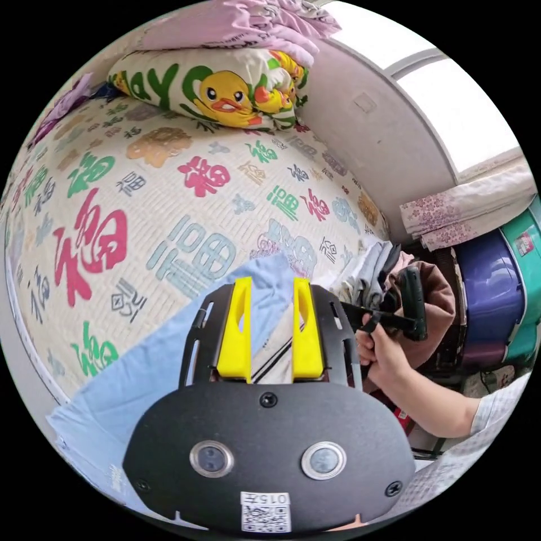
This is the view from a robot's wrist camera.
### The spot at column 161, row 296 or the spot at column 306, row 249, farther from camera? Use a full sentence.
Between the spot at column 306, row 249 and the spot at column 161, row 296, the one that lies farther from the camera is the spot at column 306, row 249.

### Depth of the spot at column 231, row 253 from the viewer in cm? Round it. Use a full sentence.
The distance between the lens and the spot at column 231, row 253 is 40 cm.

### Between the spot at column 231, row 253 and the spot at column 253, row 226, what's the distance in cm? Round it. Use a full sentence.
A string stretched from the spot at column 231, row 253 to the spot at column 253, row 226 would measure 11 cm.

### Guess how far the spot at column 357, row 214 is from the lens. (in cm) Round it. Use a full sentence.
Along the camera's viewing axis, the spot at column 357, row 214 is 74 cm out.

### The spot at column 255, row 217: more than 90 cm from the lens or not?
No

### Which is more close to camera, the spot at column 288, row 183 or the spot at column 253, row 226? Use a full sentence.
The nearer to the camera, of the spot at column 288, row 183 and the spot at column 253, row 226, is the spot at column 253, row 226.

